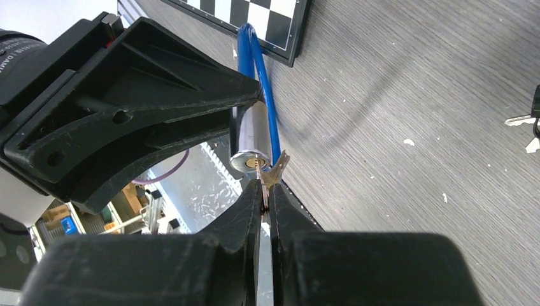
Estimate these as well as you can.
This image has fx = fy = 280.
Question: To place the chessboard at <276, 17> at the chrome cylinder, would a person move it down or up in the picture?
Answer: Down.

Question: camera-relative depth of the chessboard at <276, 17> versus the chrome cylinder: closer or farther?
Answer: Farther.

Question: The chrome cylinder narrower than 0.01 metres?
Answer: No.

